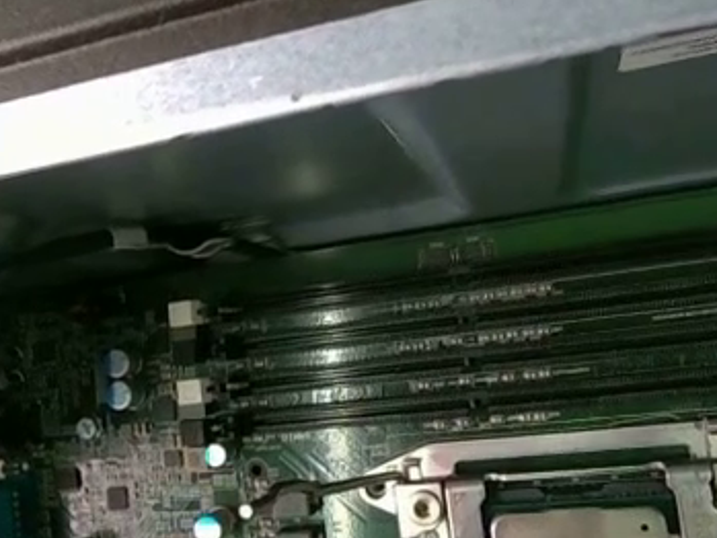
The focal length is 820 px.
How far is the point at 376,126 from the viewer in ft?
0.417

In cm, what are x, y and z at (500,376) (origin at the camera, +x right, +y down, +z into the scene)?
(3.4, 2.6, 20.3)

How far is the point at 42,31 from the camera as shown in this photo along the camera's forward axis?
2.68 inches

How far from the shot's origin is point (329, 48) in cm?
6.3

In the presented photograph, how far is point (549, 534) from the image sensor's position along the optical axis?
0.191 m

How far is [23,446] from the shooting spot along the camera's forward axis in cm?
22.8

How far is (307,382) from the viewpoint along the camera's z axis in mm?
213

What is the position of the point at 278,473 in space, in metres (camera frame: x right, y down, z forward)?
(-0.021, 0.054, 0.214)

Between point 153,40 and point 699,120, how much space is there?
10.2 centimetres

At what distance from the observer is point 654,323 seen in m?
0.196

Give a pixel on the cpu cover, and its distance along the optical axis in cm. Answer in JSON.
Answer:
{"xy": [576, 458], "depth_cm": 19.7}

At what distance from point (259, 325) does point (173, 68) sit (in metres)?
0.154

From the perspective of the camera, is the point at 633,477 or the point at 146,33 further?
the point at 633,477

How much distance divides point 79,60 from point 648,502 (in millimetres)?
166

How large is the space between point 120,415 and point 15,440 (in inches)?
1.21

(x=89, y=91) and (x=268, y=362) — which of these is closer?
(x=89, y=91)

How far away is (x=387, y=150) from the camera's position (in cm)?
14.3

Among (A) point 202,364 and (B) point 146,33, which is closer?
(B) point 146,33
